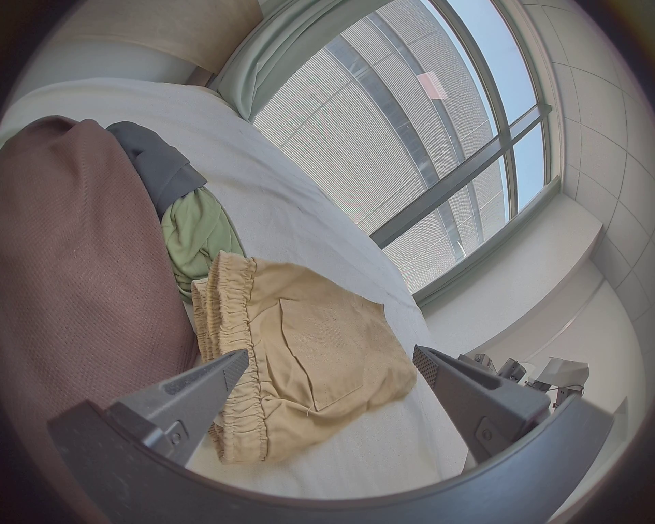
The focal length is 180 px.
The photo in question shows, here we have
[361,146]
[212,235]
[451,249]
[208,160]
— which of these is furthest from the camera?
[451,249]

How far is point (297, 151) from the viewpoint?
3.258 ft

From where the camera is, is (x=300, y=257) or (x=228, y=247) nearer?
(x=228, y=247)

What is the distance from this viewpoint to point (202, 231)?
0.156 meters

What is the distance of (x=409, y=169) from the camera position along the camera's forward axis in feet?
3.931

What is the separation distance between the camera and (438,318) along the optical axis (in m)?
1.772

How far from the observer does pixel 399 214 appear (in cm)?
144.3

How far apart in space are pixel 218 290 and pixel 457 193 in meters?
1.807

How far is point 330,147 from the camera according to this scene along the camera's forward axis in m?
1.010

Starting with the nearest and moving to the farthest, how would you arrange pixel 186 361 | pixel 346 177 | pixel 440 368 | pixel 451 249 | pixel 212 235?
pixel 440 368 → pixel 186 361 → pixel 212 235 → pixel 346 177 → pixel 451 249

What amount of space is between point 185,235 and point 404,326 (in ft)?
2.353

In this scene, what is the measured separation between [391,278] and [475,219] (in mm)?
1372

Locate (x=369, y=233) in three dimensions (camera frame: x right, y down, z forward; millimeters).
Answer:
(385, -262, 1563)

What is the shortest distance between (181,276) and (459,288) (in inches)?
91.41

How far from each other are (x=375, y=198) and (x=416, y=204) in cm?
37.2

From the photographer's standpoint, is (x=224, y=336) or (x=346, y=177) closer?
(x=224, y=336)

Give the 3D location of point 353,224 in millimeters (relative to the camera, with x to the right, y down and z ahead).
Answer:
(168, -238, 1101)

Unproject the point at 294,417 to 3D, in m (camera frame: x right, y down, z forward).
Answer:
(-0.025, 0.116, 0.104)

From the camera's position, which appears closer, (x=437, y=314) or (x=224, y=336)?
(x=224, y=336)

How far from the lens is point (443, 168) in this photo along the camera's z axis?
3.970ft

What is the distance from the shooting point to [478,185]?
1242mm

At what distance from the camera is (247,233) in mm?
264

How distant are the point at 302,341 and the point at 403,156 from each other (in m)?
1.407
